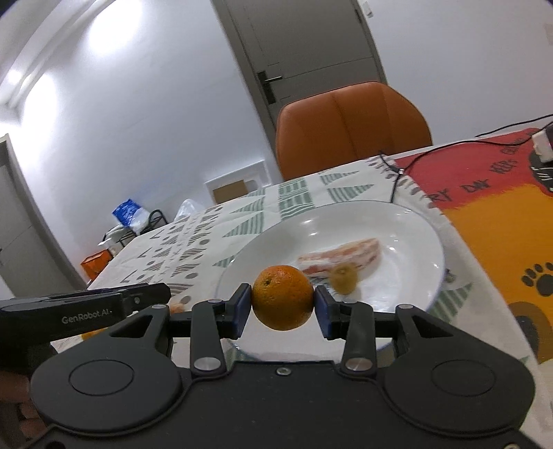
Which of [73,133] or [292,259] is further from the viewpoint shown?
[73,133]

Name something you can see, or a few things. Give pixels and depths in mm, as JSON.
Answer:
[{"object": "raw pork belly", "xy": [341, 255], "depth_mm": 238}, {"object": "orange", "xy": [282, 296], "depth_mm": 121}, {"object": "small yellow-green fruit", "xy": [341, 279], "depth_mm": 211}, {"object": "red-orange mat", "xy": [500, 214], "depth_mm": 229}]

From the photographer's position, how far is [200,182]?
5.915ft

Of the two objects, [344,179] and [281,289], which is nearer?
[281,289]

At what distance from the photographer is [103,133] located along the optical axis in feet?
5.242

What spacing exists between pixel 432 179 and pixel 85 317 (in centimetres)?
44.5

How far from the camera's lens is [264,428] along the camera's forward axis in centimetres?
3.7

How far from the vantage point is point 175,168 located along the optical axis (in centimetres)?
175.1

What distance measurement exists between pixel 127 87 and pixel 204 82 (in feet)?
2.085

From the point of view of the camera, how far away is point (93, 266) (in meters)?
2.059

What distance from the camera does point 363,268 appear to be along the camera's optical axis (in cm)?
23.7

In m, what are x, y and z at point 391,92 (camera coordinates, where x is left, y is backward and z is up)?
(-0.331, -0.673, 0.420)

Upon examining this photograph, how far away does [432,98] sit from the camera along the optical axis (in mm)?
978

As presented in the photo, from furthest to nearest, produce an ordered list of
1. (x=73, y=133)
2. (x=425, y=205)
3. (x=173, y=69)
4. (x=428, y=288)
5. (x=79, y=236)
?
(x=79, y=236)
(x=73, y=133)
(x=173, y=69)
(x=425, y=205)
(x=428, y=288)

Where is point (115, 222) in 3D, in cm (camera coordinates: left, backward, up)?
(152.9, -197.3, 5.3)

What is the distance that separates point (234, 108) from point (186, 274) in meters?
1.484

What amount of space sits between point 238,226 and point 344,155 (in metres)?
0.463

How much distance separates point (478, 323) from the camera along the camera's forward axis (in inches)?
5.54
